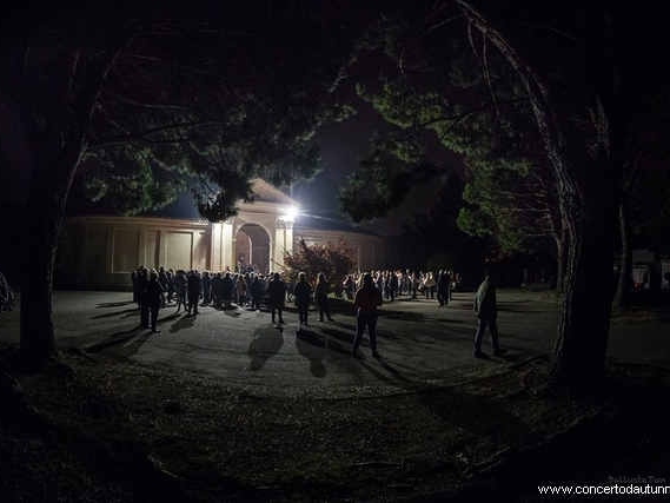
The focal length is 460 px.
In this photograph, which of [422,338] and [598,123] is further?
[422,338]

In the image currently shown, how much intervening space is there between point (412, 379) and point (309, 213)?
124 ft

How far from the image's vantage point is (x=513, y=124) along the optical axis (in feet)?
43.6

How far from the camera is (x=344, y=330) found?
1382 centimetres

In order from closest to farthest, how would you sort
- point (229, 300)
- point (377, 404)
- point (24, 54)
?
point (377, 404) → point (24, 54) → point (229, 300)

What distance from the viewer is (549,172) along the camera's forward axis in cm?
2323

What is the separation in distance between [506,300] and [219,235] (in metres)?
19.6

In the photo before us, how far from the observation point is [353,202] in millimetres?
8170

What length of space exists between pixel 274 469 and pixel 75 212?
31.9m

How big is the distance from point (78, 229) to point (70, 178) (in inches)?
1036

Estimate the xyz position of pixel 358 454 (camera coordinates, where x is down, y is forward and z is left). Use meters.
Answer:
(2.14, 4.90, -0.25)

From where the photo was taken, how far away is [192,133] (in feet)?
37.1

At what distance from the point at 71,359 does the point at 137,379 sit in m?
1.72

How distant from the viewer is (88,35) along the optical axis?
7590mm

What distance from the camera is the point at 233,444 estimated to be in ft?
16.7

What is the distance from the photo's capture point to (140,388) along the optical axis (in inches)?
271

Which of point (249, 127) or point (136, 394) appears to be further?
point (249, 127)

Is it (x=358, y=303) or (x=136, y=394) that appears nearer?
(x=136, y=394)

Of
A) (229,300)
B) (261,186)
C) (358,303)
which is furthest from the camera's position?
(261,186)

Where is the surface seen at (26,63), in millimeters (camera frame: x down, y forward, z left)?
(-3319, 7999, 5436)

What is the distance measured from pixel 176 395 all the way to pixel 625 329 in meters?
12.8

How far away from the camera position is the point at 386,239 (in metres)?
50.4

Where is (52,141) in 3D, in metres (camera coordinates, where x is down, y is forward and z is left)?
(-1.87, 7.78, 4.83)
